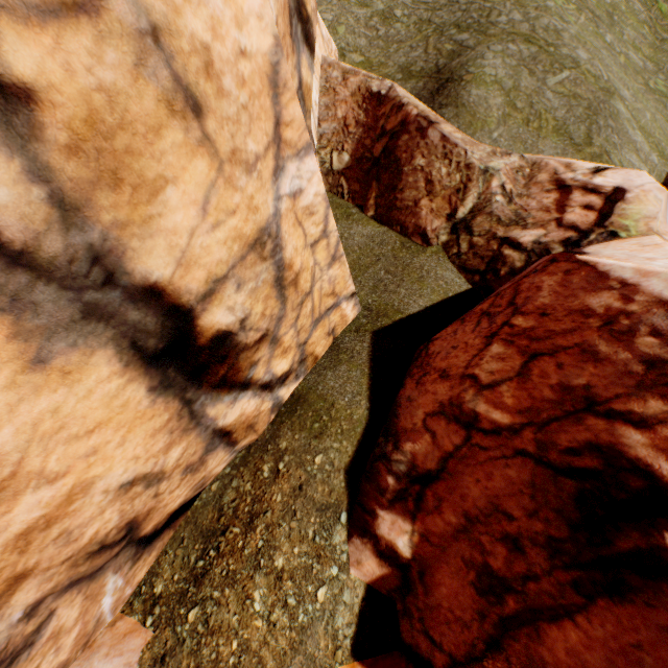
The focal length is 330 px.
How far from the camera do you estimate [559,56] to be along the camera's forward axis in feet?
43.9

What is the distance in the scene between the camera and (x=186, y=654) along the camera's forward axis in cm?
529

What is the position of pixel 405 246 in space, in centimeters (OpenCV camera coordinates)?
(223, -272, 1041)

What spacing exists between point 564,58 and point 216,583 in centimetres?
2043

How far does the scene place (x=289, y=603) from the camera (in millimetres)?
5508

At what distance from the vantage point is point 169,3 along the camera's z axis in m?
2.90

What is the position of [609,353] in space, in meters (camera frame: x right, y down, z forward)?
(4.06, 0.28, 4.93)

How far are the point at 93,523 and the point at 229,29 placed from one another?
20.5 ft

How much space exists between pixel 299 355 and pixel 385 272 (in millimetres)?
4078

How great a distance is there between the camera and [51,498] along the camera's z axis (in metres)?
3.76

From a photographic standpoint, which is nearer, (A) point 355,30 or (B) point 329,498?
(B) point 329,498

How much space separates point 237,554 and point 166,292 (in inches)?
197

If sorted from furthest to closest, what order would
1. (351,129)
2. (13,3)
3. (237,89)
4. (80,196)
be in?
(351,129) > (237,89) > (80,196) > (13,3)

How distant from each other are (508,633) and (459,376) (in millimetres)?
3777

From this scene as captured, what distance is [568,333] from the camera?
5461mm

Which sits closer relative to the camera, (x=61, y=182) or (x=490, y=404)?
(x=61, y=182)

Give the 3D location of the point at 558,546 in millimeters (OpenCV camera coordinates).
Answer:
(3073, 2901, 4562)

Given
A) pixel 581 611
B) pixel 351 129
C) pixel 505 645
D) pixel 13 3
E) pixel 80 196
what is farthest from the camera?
pixel 351 129

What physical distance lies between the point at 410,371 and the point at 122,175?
249 inches

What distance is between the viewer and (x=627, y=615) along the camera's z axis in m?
3.97

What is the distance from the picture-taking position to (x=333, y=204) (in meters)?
11.9

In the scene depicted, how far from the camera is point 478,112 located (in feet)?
40.1

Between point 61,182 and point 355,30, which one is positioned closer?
point 61,182
